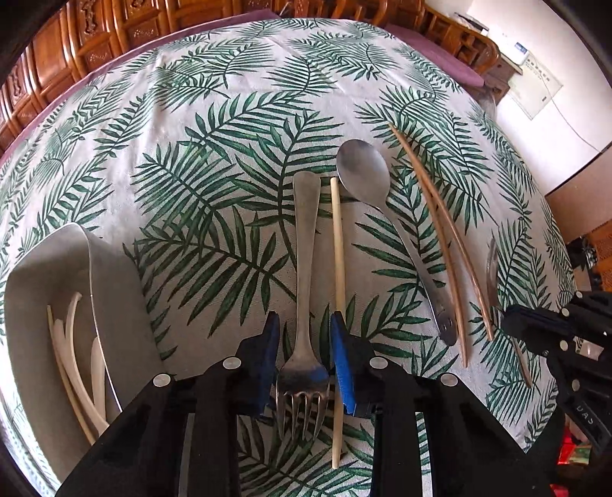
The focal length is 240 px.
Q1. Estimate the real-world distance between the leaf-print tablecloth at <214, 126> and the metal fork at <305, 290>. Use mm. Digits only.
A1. 157

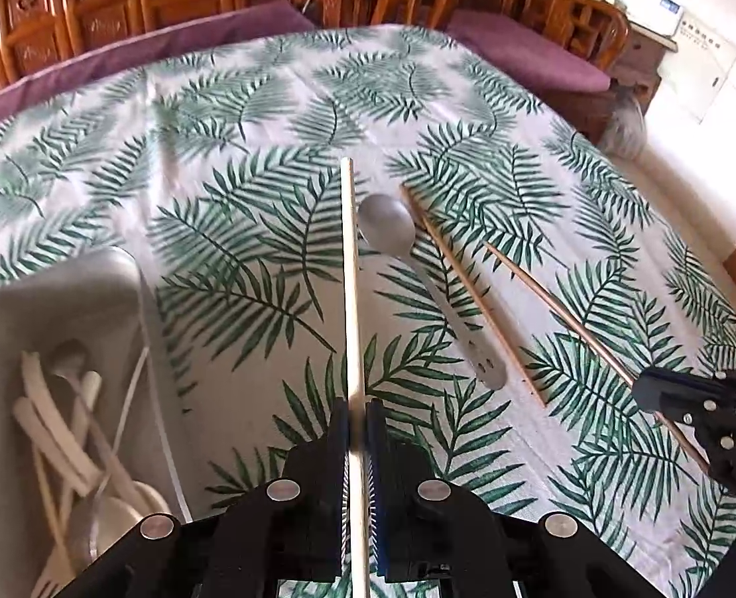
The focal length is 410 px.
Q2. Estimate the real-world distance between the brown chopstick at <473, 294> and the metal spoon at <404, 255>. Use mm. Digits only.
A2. 56

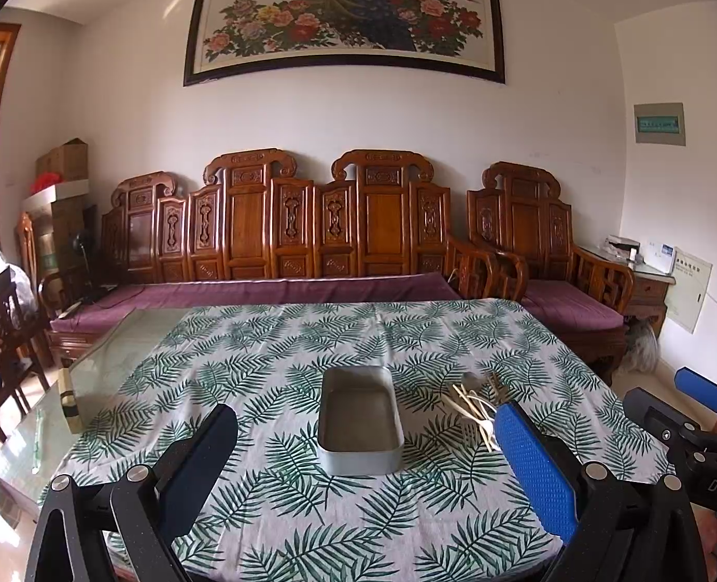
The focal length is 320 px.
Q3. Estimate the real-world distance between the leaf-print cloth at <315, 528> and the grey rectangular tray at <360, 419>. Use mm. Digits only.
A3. 220

